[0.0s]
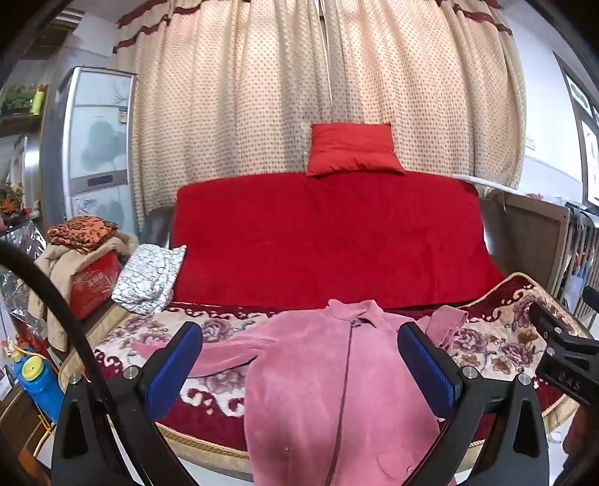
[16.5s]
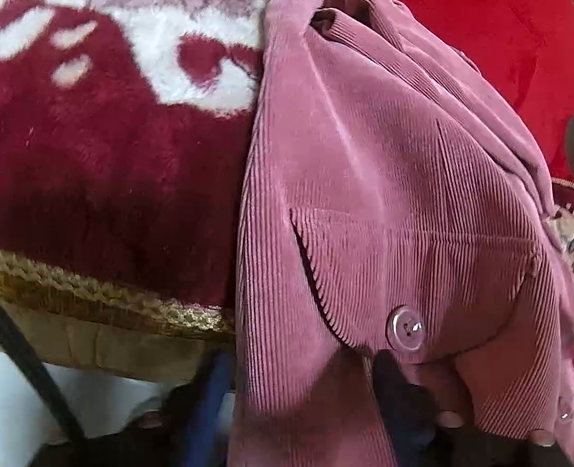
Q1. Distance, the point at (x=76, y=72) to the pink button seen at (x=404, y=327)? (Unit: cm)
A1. Approx. 16.8 cm

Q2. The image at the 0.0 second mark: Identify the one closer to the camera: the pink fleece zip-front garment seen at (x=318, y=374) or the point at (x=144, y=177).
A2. The pink fleece zip-front garment seen at (x=318, y=374)

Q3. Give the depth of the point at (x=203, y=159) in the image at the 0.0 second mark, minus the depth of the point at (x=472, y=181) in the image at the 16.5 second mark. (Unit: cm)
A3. 94.9 cm

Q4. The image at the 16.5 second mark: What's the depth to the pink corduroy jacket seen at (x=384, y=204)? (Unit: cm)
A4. Approx. 14.0 cm

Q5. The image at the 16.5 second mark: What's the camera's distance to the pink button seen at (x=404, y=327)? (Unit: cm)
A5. Approx. 13.0 cm

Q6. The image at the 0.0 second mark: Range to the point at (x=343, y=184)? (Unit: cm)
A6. Approx. 85.8 cm

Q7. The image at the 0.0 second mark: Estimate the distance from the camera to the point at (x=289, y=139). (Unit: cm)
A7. Approx. 103.9 cm

